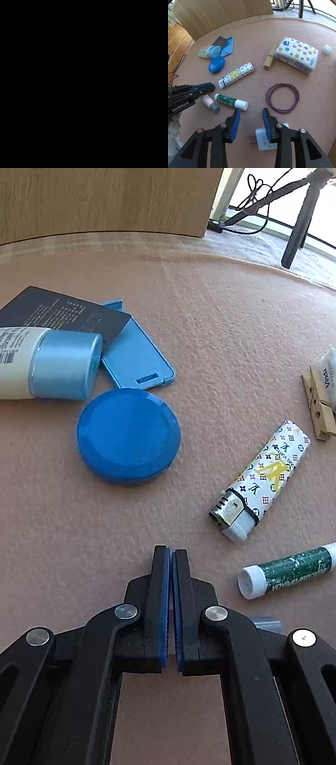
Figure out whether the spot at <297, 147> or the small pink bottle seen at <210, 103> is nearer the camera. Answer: The spot at <297, 147>
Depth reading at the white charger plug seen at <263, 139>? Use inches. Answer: 3.4 inches
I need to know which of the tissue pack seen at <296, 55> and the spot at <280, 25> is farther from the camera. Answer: The spot at <280, 25>
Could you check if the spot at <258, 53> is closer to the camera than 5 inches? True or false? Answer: False
